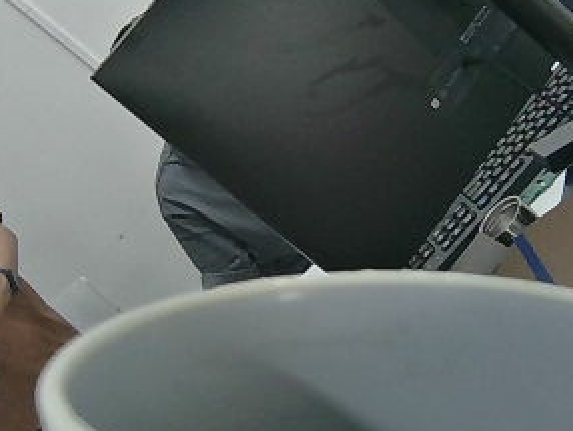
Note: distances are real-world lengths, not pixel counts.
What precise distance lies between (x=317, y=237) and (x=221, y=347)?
657 mm

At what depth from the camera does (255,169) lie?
77.9 cm

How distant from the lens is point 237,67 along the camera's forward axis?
0.765m

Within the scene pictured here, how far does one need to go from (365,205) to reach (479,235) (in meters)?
0.150

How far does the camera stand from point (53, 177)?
272.6cm

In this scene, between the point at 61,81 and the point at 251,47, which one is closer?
the point at 251,47

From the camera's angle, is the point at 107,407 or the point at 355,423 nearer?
the point at 107,407

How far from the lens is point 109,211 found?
9.077ft

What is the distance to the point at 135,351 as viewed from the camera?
5.42 inches

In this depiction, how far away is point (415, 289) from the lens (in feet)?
0.479

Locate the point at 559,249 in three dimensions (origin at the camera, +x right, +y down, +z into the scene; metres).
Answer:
(0.204, 0.025, 0.690)

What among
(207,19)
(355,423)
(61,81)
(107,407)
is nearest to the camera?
(107,407)

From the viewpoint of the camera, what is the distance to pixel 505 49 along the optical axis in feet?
2.758

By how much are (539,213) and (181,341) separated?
860 mm

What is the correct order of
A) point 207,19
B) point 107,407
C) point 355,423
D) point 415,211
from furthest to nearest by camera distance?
point 415,211 > point 207,19 > point 355,423 > point 107,407

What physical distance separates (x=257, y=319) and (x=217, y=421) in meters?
0.018

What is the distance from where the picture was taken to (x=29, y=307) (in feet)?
6.769

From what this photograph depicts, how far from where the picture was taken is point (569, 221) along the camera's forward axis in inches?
27.72

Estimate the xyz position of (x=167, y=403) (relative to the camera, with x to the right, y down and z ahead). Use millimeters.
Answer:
(-18, 29, 144)

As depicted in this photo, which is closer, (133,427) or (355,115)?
(133,427)

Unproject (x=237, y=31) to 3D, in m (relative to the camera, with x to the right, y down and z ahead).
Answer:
(-0.041, -0.152, 0.763)

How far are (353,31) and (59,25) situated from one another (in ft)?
6.380
